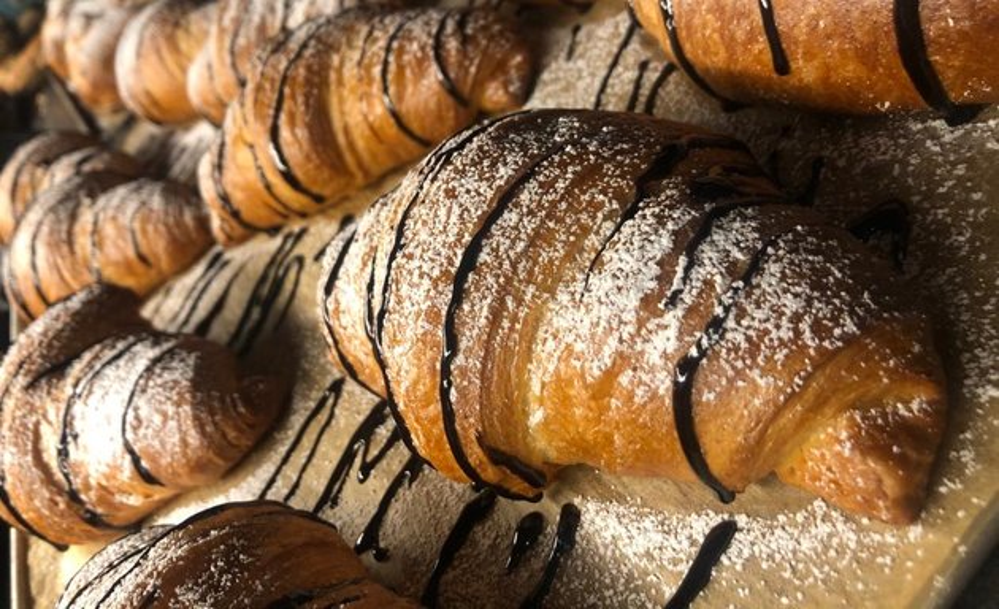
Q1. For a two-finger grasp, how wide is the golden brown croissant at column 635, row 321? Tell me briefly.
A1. Around 7.7 cm across.

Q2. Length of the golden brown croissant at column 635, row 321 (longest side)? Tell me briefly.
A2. I'd put the golden brown croissant at column 635, row 321 at 14.0 cm.

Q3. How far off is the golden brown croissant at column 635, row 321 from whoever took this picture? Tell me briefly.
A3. Depth: 28.4 cm.

